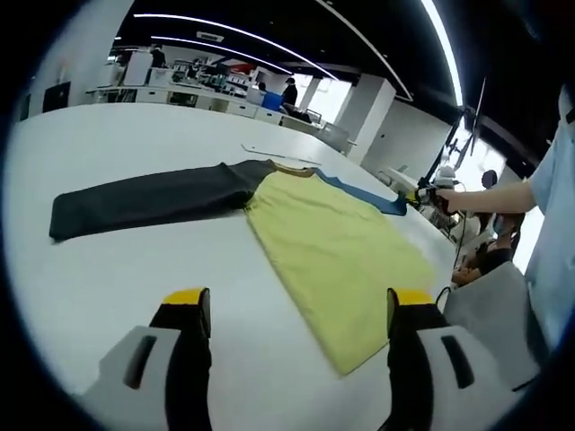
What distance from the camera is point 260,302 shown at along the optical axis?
6.16 inches

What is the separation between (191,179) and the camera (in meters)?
0.266

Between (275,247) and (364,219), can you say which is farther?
(364,219)

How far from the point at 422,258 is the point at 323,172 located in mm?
385

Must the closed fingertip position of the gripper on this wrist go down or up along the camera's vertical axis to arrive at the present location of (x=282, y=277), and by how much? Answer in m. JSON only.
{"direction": "down", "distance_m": 0.021}

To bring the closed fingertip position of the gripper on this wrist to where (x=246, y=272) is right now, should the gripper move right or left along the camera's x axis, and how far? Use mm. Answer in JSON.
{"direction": "left", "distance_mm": 48}

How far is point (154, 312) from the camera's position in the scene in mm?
100

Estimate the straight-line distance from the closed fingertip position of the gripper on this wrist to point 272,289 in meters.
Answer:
0.061

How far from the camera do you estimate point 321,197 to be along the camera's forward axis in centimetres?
39.5

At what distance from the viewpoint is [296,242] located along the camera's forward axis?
24.7 centimetres

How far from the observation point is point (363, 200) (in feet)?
1.664

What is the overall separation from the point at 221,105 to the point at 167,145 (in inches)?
90.64

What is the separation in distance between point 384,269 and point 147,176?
1.317 feet

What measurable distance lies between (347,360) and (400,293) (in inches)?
3.97

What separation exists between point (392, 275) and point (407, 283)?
0.037m

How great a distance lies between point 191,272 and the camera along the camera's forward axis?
0.489 ft

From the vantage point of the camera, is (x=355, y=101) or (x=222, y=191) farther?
(x=355, y=101)

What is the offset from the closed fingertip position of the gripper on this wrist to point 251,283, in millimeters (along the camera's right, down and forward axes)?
(-41, 21, 46)

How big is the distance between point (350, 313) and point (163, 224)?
0.756ft

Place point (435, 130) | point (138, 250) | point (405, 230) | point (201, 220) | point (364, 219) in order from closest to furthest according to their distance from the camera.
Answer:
point (138, 250) < point (201, 220) < point (364, 219) < point (405, 230) < point (435, 130)

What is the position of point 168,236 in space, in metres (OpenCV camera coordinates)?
(-0.137, 0.028, 0.167)

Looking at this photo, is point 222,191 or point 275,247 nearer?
point 275,247

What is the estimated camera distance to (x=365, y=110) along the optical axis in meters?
3.856

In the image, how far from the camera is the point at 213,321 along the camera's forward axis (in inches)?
4.78

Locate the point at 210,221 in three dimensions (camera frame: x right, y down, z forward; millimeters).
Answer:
(-105, 14, 216)

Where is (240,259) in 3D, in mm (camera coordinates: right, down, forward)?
(-59, 53, 189)

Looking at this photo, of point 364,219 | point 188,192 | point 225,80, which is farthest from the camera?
point 225,80
